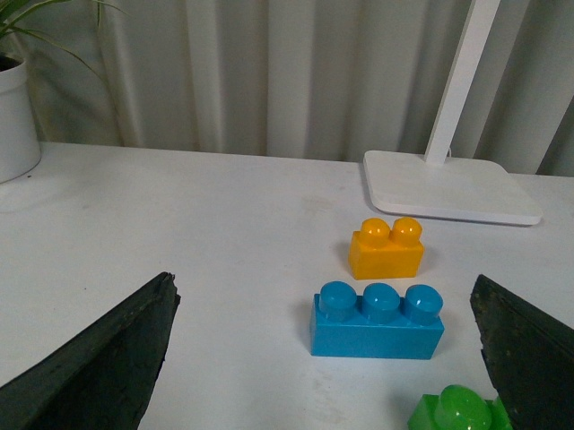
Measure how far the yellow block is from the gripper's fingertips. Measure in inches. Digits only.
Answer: 9.9
